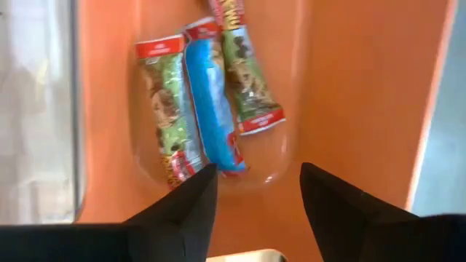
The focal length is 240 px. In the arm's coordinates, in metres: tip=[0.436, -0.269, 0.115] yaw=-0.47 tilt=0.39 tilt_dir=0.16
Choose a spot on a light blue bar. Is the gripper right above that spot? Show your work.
Light blue bar: at (211, 94)
Spot straight below the gripper: (211, 138)
Error right in the image ≈ 0.000 m
Error up in the image ≈ 0.037 m
Image right, in the arm's axes = (cos(yaw), sin(yaw)) = (cos(-0.47), sin(-0.47)) = (0.892, -0.453)
Image up, in the arm's axes = (-sin(yaw), cos(yaw)) = (0.453, 0.892)
Move = error right × image right + error up × image up = 0.000 × (0.892, -0.453) + 0.037 × (0.453, 0.892) = (0.017, 0.033) m
Target = tip + move = (0.436, -0.269) + (0.017, 0.033) = (0.453, -0.236) m
Length of the move = √(0.017² + 0.033²) = 0.037 m
Lined up (within 0.02 m)? 0.037 ≥ 0.02, so no
